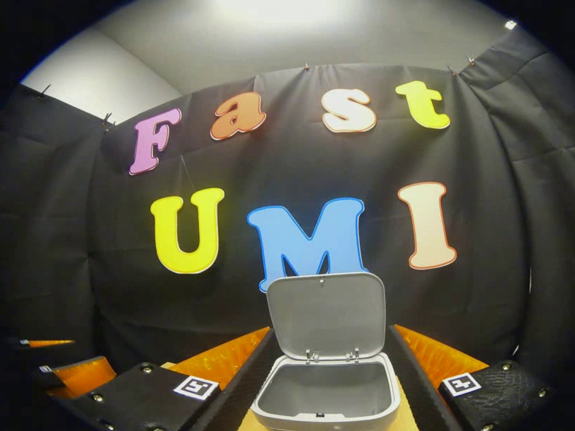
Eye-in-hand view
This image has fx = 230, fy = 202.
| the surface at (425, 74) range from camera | 692 mm. |
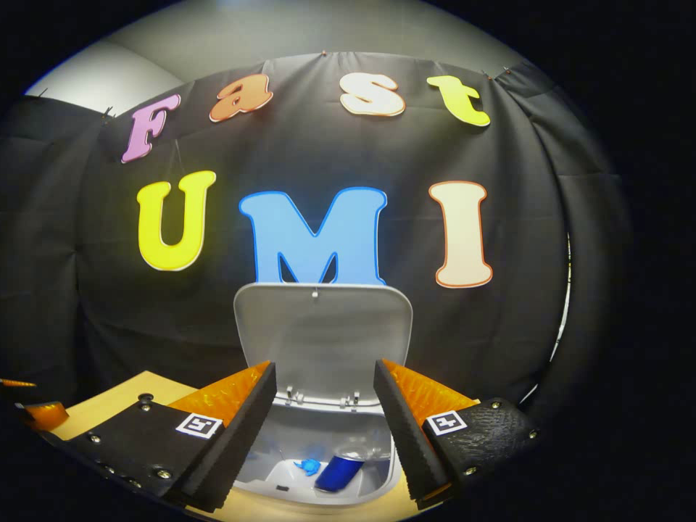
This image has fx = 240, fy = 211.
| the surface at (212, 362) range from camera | 525 mm. |
